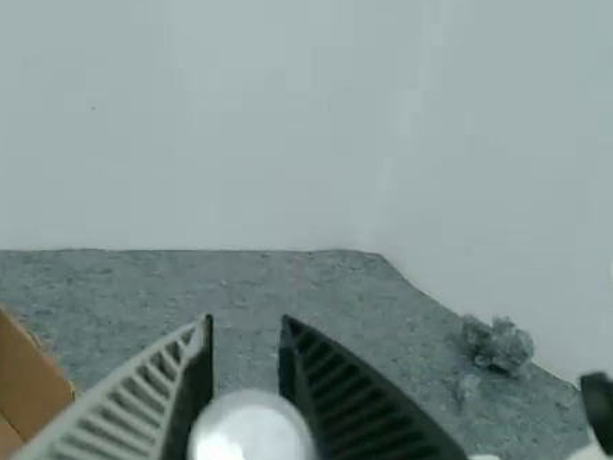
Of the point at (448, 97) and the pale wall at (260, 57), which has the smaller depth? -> pale wall at (260, 57)
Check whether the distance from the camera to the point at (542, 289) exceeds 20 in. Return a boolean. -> true
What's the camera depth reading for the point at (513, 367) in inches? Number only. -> 25.3
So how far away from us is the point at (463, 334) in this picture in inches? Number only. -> 27.3
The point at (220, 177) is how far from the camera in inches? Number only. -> 25.3
